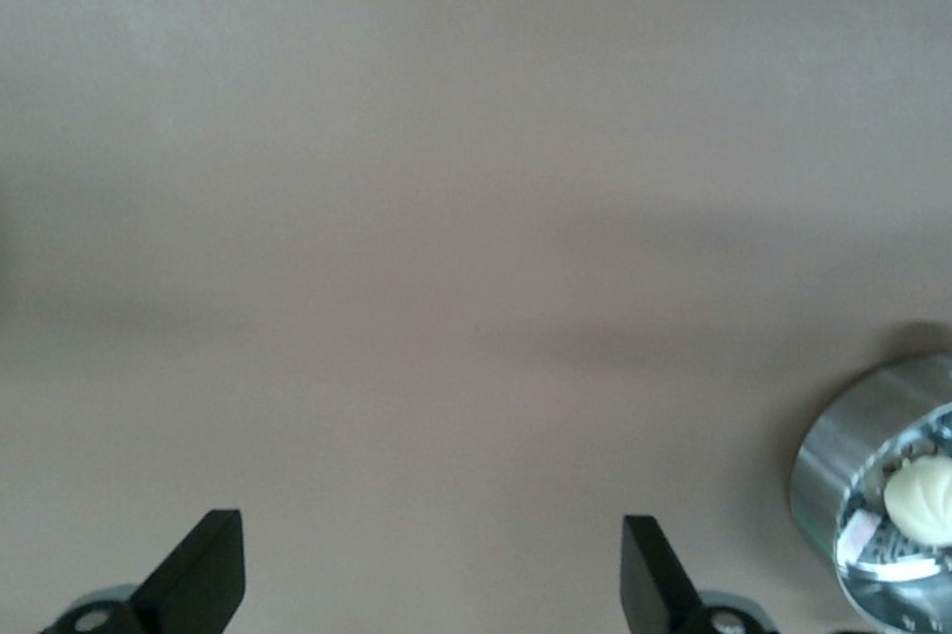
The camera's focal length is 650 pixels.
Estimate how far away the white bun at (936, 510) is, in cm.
57.3
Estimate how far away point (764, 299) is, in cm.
54.2
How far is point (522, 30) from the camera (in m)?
0.475
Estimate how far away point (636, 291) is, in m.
0.537
